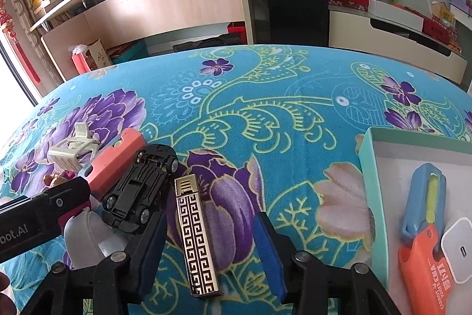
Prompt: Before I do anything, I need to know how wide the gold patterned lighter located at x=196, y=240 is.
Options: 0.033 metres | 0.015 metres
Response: 0.015 metres

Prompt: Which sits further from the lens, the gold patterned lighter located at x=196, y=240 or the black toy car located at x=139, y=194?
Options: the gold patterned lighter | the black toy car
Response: the black toy car

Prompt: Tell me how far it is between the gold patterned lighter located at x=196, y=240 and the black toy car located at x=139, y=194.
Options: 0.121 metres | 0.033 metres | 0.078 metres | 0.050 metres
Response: 0.050 metres

